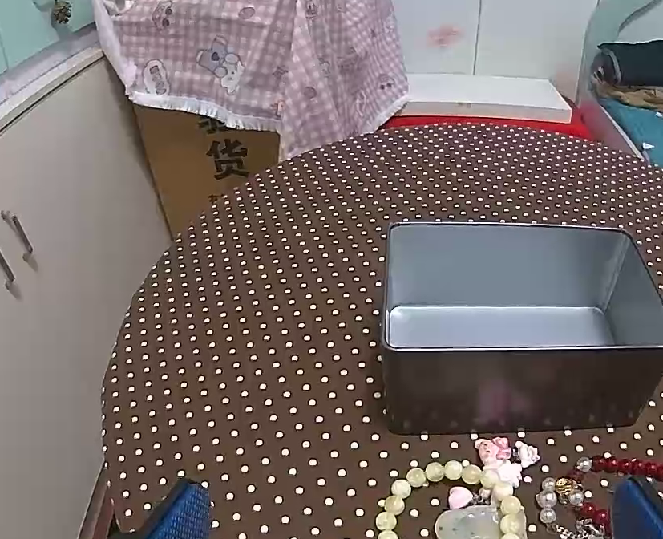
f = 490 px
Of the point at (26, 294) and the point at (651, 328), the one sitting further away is the point at (26, 294).
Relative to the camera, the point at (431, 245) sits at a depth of 28 centimeters.
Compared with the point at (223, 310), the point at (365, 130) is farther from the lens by 100 centimeters.
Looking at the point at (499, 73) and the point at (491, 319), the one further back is the point at (499, 73).
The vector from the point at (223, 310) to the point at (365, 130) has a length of 110 centimeters.
